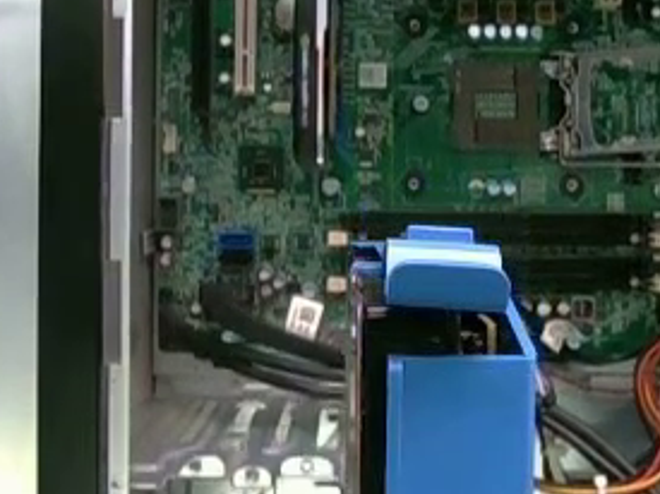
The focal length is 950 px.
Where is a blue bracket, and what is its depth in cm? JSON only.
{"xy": [459, 444], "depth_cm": 12.7}
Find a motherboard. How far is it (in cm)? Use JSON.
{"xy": [397, 49], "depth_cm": 44.9}
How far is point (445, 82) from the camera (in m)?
0.448
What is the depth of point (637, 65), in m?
0.449
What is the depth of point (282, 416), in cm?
39.8
